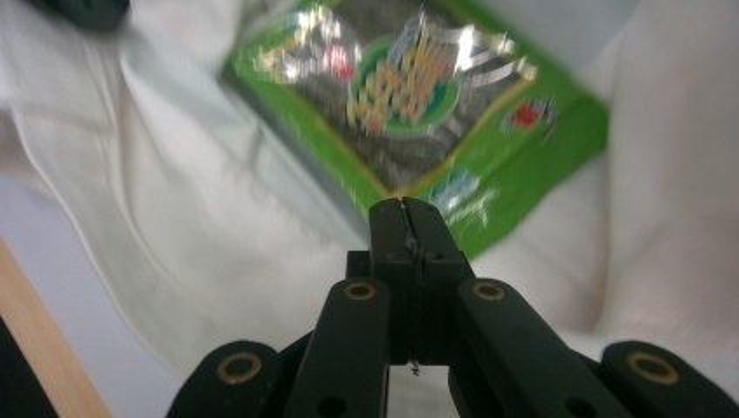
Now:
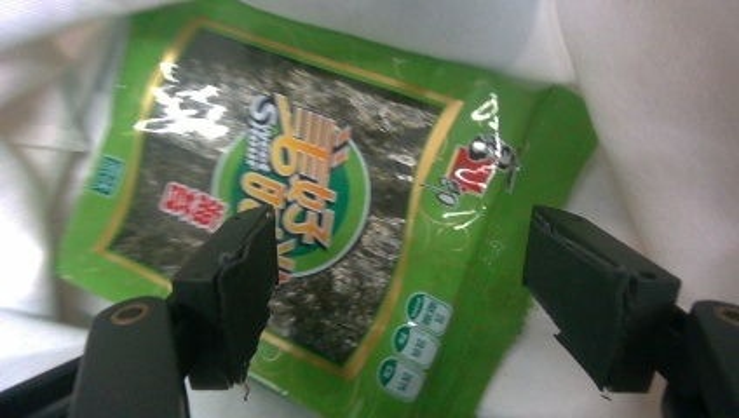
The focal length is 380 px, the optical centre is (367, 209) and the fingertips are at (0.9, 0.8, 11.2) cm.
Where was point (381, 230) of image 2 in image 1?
[454, 128]
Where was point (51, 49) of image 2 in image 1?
out of view
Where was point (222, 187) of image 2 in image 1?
[362, 61]
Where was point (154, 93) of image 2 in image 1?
out of view
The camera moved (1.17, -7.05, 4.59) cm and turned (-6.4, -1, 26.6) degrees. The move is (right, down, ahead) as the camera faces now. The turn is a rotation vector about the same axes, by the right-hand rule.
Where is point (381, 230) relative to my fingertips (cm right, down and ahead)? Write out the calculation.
Same point in image 1: (454, 128)
Lens distortion: small
With the camera's turn undone = (454, 128) rotated by (6.4, 1, -26.6) degrees = (407, 50)
Parallax in y = 50 - 230 = -180 px
Pixels from centre = 50 - 209 = -159 px
Depth = (focal length * move down - pixels from centre * move ahead) / parallax = (380 * (-7.05) - (-159) * 4.59) / (-180) = (-2679 - (-729.81)) / (-180) = -1949.19 / (-180) = 10.8 cm
Right of the camera = (x - centre x) * depth / focal length = (381 - 367) * 10.8 / 380 = 0.4 cm
Down from the camera = (y - centre y) * depth / focal length = (230 - 209) * 10.8 / 380 = 0.6 cm
Offset = (right, down, depth) - fingertips = (0.4, 0.6, 10.8) - (0.9, 0.8, 11.2) = (-0.5, -0.2, -0.4) cm
Between the fingers? yes
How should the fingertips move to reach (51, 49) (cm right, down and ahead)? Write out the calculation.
Same point in image 1: out of view, so can't triangulate
Depth: about 12.0 cm
Right of the camera = (x - centre x) * depth / focal length = (51 - 367) * 12.0 / 380 = -10.0 cm
Down from the camera = (y - centre y) * depth / focal length = (49 - 209) * 12.0 / 380 = -5.1 cm
Offset = (right, down, depth) - fingertips = (-10.0, -5.1, 12.0) - (0.9, 0.8, 11.2) = (-10.9, -5.9, 0.8) cm
Between the fingers? no
